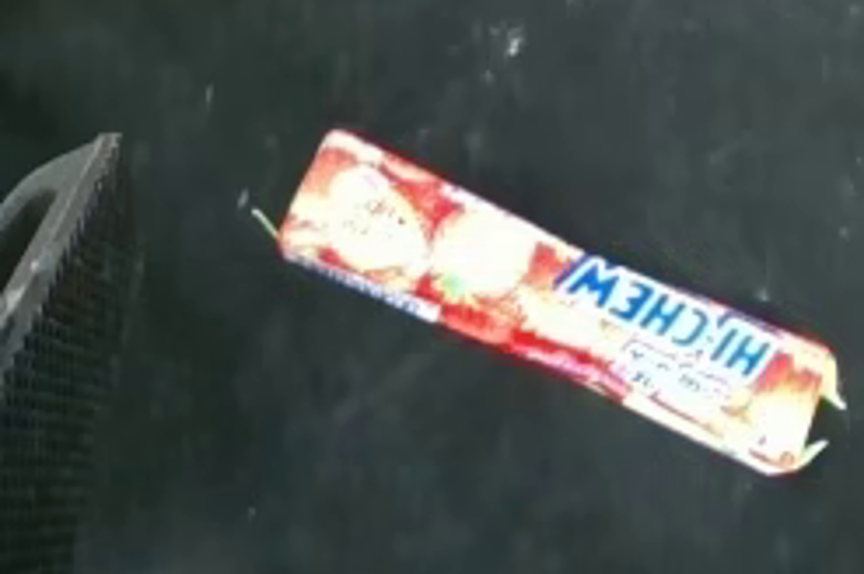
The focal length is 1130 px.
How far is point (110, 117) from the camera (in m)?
0.267
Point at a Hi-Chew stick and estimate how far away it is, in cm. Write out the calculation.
Position in the image: (557, 299)
Endpoints: (299, 187), (812, 418)
Size in pixels = √((812 − 299)² + (418 − 187)²) = 563 px
Physical size ≈ 12.5 cm
Depth = focal length × physical size / size in pixels = 1130 × 12.5 / 563 = 25.1 cm
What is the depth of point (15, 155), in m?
0.262
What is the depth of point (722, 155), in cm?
28.4
